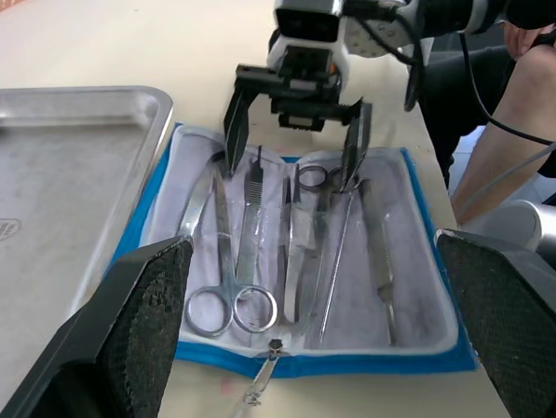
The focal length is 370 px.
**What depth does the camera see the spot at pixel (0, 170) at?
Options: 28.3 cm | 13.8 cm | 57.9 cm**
28.3 cm

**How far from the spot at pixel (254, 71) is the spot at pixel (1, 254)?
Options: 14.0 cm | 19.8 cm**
19.8 cm

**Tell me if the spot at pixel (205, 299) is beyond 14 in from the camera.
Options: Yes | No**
No

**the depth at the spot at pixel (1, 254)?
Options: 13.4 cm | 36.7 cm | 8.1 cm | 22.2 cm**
22.2 cm

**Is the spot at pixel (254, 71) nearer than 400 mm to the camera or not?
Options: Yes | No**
Yes

